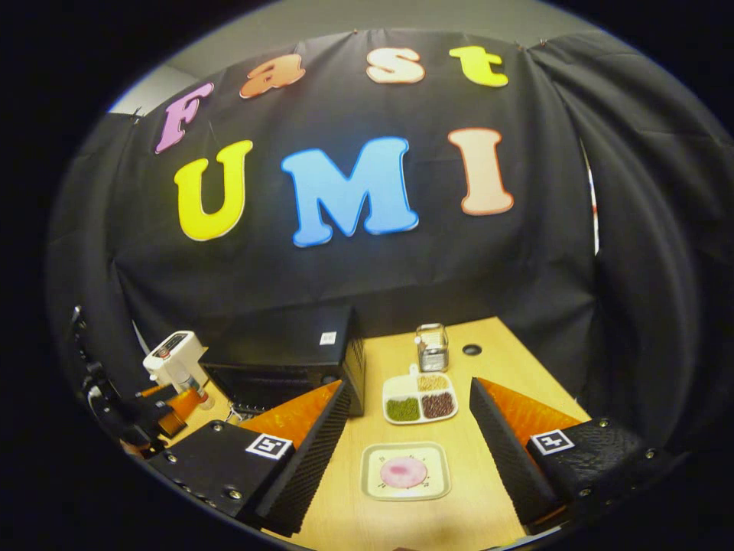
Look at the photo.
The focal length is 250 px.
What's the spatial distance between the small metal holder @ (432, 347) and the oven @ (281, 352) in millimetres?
346
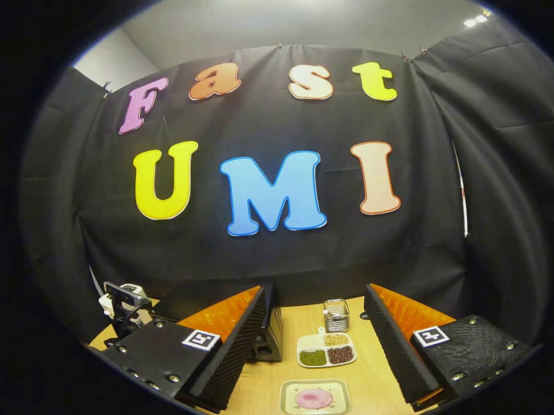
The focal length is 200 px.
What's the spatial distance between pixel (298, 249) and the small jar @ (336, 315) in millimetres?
288
